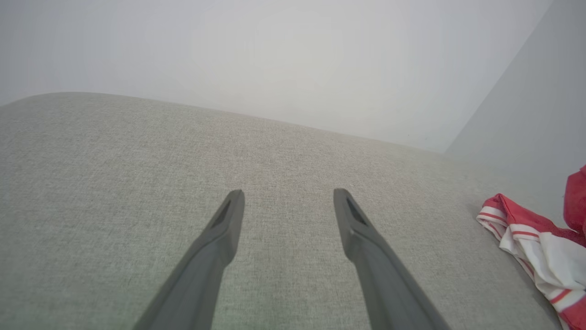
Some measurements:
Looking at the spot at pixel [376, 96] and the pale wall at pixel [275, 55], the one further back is the spot at pixel [376, 96].
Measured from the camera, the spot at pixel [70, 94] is 322 mm away.
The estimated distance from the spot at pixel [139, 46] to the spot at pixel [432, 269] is 617 mm.
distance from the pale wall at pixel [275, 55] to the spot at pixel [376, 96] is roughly 283 mm
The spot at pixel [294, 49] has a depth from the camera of 505 mm.
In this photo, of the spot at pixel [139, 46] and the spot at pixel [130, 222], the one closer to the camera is the spot at pixel [130, 222].
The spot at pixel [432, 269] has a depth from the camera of 197 mm.
